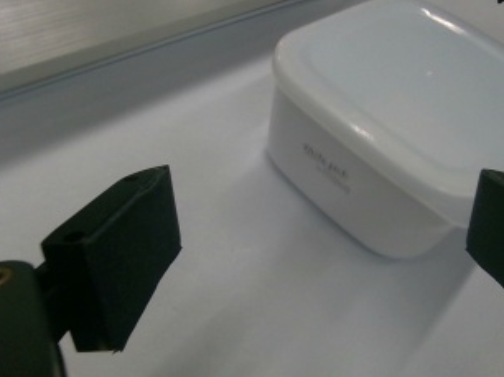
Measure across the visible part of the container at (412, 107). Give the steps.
Physical size: about 12.7 cm
Edges: (316, 205), (466, 25)
Apparent size = sqrt((466 - 316)^2 + (205 - 25)^2) = 234 px
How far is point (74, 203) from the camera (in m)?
0.163
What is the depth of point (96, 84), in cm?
20.7
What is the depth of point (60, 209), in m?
0.159
